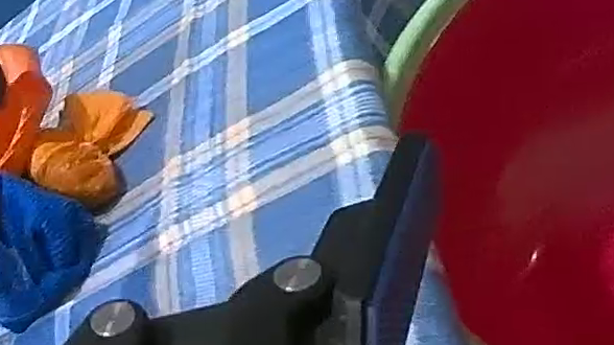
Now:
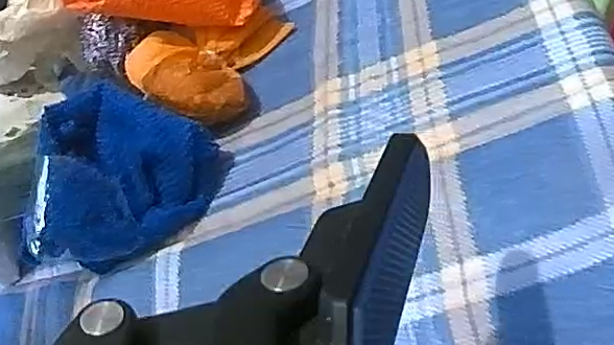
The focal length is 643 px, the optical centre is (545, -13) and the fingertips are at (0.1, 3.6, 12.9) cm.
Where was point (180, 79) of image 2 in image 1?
[64, 173]
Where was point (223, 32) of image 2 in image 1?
[98, 126]
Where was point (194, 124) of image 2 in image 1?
[73, 203]
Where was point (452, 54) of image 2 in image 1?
[260, 127]
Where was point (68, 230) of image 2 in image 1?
out of view
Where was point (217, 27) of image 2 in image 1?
[92, 123]
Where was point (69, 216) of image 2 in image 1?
out of view
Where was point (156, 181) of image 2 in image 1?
[47, 250]
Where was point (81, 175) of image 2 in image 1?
out of view
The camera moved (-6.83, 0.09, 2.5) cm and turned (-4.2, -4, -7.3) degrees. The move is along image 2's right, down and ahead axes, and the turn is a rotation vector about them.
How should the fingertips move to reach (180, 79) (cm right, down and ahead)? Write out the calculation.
In image 1: (64, 173)
Lens distortion: too large to triangulate
Depth by eye ~ 20.5 cm
Right of the camera ~ -13.3 cm
Down from the camera ~ 3.4 cm
Offset = (right, down, depth) - fingertips = (-13.3, 3.4, 20.5) - (0.1, 3.6, 12.9) = (-13.4, -0.2, 7.6) cm
Between the fingers? no
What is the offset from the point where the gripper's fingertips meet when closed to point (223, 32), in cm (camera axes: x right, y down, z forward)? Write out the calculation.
In image 1: (98, 126)
Lens distortion: too large to triangulate
Depth by eye ~ 23.8 cm
Right of the camera ~ -13.1 cm
Down from the camera ~ 1.9 cm
Offset = (right, down, depth) - fingertips = (-13.1, 1.9, 23.8) - (0.1, 3.6, 12.9) = (-13.2, -1.7, 10.9) cm
Between the fingers? no
